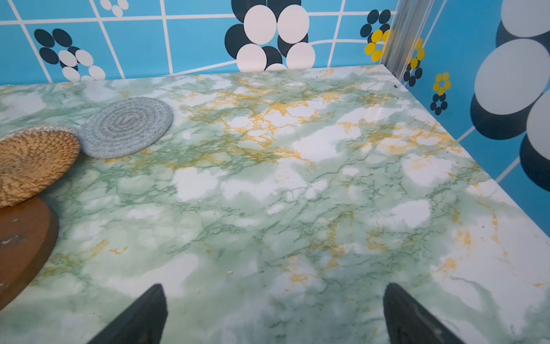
Input: Can you estimate how far the spot at pixel (x=316, y=178) is from the spot at pixel (x=37, y=116)?
[A] 80.2 cm
[B] 36.9 cm
Output: [B]
Input: How far does the camera sit from the spot at pixel (x=37, y=116)?
[A] 50.1 cm
[B] 29.7 cm
[C] 17.6 cm
Output: [B]
Input: In this photo, does the spot at pixel (x=483, y=293) lie less than 10 cm from the point the shot was taken from?
[A] Yes
[B] No
Output: [B]
